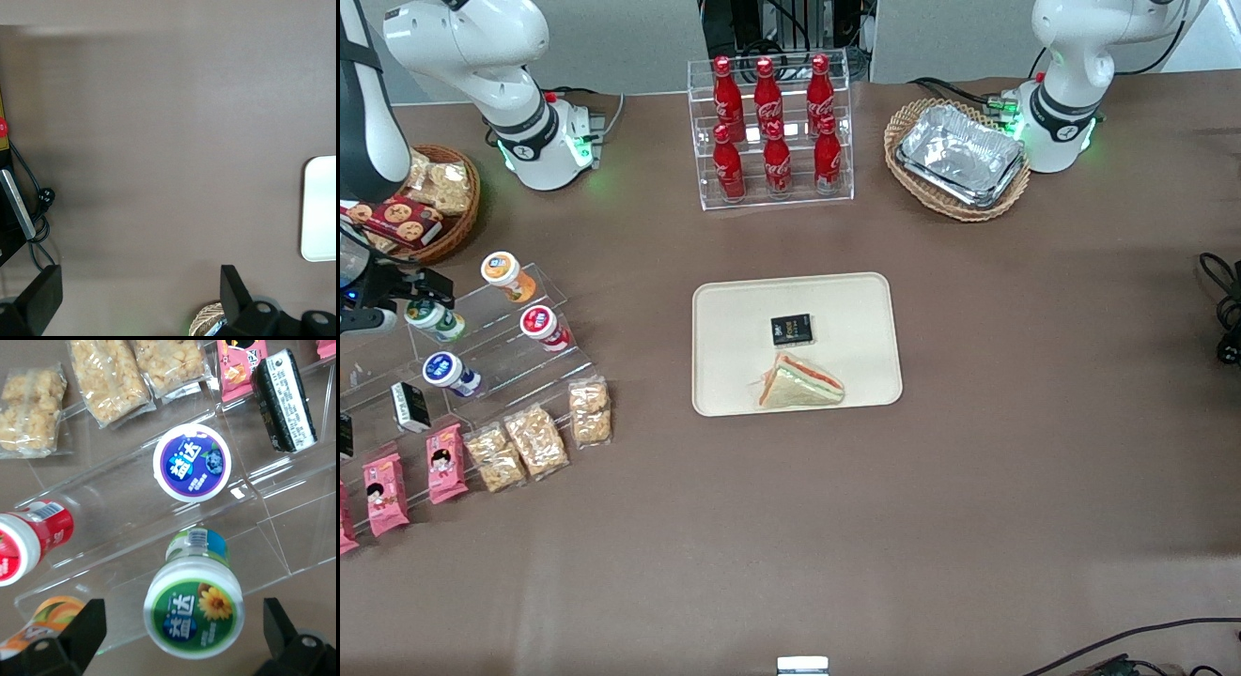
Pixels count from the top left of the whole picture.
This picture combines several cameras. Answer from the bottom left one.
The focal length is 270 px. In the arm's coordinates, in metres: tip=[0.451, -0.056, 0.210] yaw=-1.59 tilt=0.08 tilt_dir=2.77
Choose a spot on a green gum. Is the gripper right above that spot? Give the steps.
Green gum: at (194, 605)
Where the gripper would land: (187, 600)
Offset right in the image ≈ 0.005 m
Offset up in the image ≈ 0.005 m
Image right, in the arm's axes = (cos(yaw), sin(yaw)) = (cos(-1.59), sin(-1.59)) = (-0.019, -1.000)
Image up, in the arm's axes = (-sin(yaw), cos(yaw)) = (1.000, -0.019)
Move = offset right × image right + offset up × image up = 0.005 × (-0.019, -1.000) + 0.005 × (1.000, -0.019) = (0.005, -0.005) m
Target = tip + move = (0.451, -0.056) + (0.005, -0.005) = (0.456, -0.061) m
Length of the move = √(0.005² + (-0.005)²) = 0.007 m
Lined up (within 0.02 m)? 0.007 < 0.02, so yes
